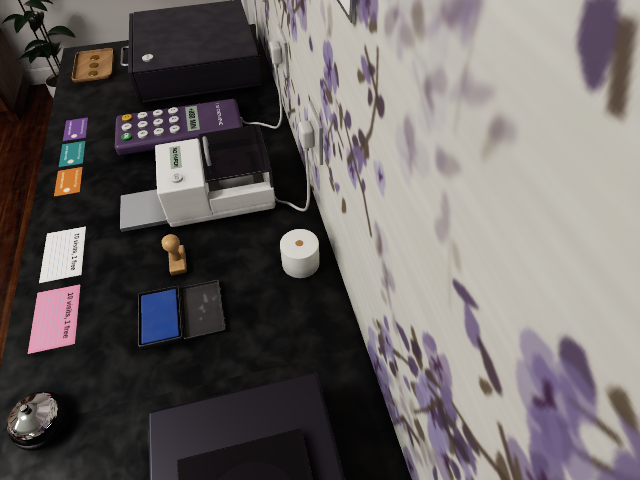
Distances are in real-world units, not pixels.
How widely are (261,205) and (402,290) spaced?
1.678 ft

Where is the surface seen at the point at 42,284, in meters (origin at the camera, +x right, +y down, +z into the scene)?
(-0.523, 0.084, 0.894)

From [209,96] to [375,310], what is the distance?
2.843 feet

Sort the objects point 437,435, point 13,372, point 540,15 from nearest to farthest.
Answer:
point 540,15, point 437,435, point 13,372

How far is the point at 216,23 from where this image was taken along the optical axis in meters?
1.347

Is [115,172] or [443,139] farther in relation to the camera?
[115,172]

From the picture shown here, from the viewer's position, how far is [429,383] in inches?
19.98

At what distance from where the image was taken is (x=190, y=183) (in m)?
0.907

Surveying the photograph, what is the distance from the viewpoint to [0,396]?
755 mm

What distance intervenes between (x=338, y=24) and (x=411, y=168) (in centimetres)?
25.3

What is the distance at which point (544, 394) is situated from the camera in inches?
11.48

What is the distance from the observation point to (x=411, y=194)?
1.474ft

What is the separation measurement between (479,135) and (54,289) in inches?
33.30

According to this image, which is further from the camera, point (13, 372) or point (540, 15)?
point (13, 372)

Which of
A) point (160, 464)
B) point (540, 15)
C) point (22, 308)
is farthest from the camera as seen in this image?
point (22, 308)

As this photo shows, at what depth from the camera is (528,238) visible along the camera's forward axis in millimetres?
276

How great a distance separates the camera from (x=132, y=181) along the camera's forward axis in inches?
42.30

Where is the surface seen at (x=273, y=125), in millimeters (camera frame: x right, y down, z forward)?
(-118, -290, 1202)

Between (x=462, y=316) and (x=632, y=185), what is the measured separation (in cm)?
21.2

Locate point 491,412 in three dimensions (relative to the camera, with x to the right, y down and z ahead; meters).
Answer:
(0.134, 0.135, 0.371)

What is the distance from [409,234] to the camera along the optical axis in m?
0.477

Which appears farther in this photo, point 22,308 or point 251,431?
point 22,308

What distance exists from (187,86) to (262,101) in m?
0.200
